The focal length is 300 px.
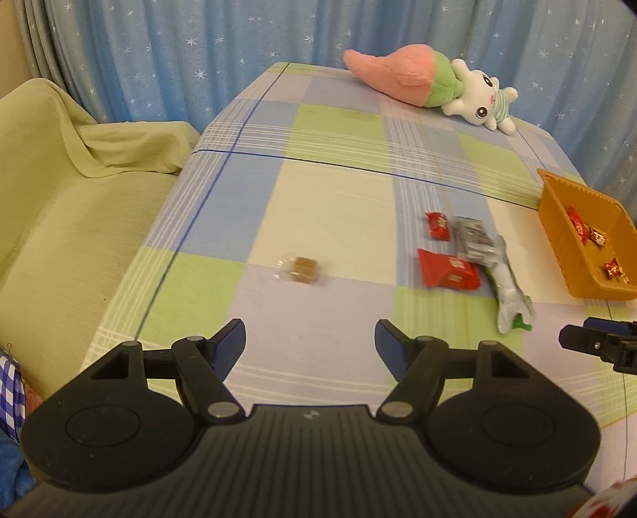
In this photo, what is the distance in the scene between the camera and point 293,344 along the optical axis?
0.242 meters

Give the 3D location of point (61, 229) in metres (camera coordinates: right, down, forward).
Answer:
(-0.826, -0.076, 0.722)

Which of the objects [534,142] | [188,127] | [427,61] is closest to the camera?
[427,61]

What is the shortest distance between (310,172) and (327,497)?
14.51 inches

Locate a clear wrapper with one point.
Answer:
[301, 270]

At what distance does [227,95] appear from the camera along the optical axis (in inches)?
32.08

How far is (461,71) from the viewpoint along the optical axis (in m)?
0.462

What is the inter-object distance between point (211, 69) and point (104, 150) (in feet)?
1.590

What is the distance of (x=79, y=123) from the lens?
0.792m

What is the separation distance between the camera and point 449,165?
41.6 centimetres

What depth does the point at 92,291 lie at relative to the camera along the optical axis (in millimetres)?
614

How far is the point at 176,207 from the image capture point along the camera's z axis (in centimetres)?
32.7

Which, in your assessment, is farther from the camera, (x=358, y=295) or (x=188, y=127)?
(x=188, y=127)

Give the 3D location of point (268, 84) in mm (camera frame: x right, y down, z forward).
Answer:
(-91, -357, 555)

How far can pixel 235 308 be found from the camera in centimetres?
25.7

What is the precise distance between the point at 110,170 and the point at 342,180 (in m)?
0.943

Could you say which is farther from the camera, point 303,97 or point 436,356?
point 303,97

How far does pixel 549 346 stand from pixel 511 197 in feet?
0.812
